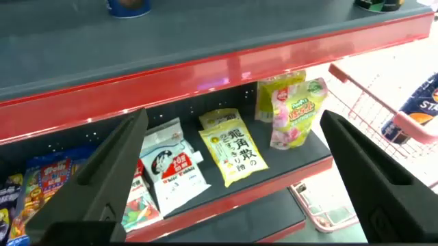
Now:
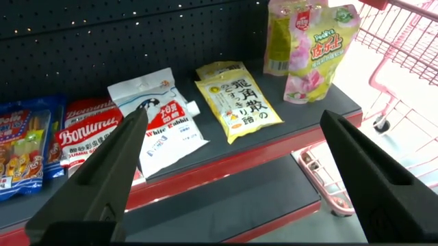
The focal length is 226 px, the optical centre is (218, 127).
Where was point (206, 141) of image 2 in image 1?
[208, 185]
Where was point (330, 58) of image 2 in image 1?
[305, 118]
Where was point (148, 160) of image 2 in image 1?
[164, 202]
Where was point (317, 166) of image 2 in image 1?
[304, 188]
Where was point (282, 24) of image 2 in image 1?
[268, 88]
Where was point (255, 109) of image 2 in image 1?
[247, 157]
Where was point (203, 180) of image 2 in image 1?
[206, 216]
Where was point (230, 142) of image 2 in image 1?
[227, 186]
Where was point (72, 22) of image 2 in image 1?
hidden
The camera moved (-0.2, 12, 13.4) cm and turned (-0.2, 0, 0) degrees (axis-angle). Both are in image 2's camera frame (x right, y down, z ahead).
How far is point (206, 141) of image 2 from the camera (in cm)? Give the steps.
Match in image 1: (208, 185)
Lens distortion: small
Corrected for the turn = (208, 185) rotated by (0.2, 0, 0) degrees = (208, 184)
Disparity in y = 184 − 141 = 43 px
Pixels from centre = 184 − 127 = 57 px
Depth = (focal length × move down − pixels from centre × move ahead) / disparity = (226 × 12 − 57 × 13.4) / 43 = (2712 − 763.8) / 43 = 1948.2 / 43 = 45.3 cm
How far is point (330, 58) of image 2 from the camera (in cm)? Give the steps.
Match in image 1: (305, 118)
Lens distortion: small
Corrected for the turn = (305, 118) rotated by (0.2, 0, 0) degrees = (305, 117)
Disparity in y = 117 − 58 = 59 px
Pixels from centre = 117 − 127 = -10 px
Depth = (focal length × move down − pixels from centre × move ahead) / disparity = (226 × 12 − (-10) × 13.4) / 59 = (2712 − (-134)) / 59 = 2846 / 59 = 48.2 cm
